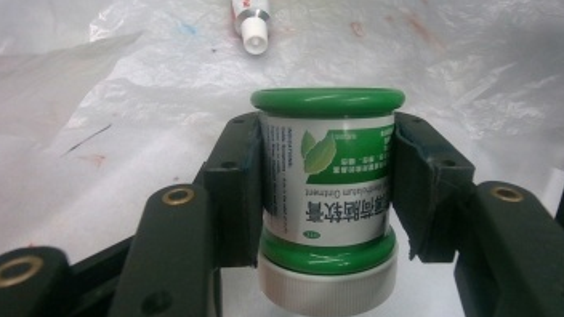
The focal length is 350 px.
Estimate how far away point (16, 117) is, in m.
0.16
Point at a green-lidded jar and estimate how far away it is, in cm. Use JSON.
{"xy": [327, 239], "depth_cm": 7.8}
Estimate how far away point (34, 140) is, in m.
0.16
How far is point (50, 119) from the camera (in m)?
0.16
